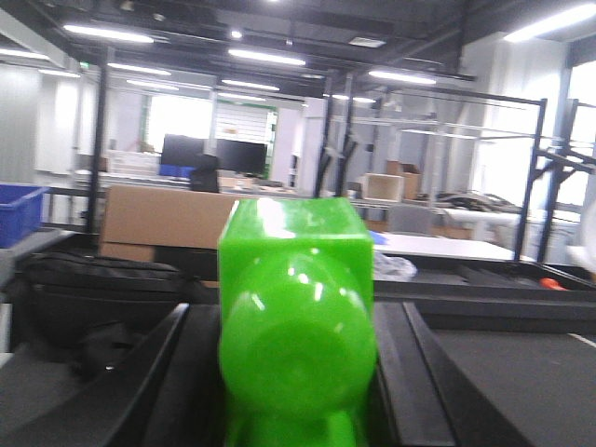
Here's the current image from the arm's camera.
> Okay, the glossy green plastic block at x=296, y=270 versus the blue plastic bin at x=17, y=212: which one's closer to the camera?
the glossy green plastic block
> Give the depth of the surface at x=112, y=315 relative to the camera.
31.9in
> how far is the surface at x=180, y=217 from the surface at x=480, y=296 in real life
37.0in
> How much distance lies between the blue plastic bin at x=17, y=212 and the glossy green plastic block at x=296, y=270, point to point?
64.6in
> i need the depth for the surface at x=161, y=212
39.0in
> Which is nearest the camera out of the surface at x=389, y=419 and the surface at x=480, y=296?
the surface at x=389, y=419
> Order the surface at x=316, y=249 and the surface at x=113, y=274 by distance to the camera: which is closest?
the surface at x=316, y=249
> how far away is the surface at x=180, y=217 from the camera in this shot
39.3in
